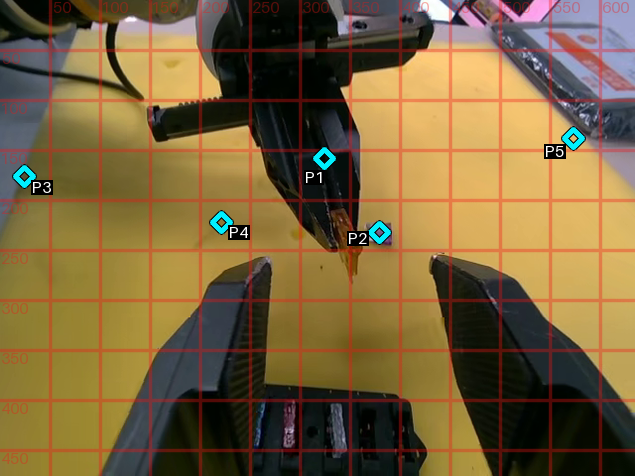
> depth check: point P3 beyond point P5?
No.
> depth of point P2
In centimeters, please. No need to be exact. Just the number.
27
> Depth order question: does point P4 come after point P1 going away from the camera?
Yes.
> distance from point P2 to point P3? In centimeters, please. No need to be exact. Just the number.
24
